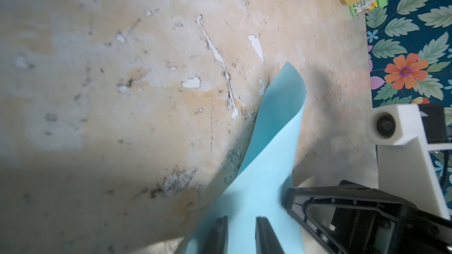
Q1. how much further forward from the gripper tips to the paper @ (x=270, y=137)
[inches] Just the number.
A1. 1.6

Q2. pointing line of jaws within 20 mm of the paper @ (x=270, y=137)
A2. No

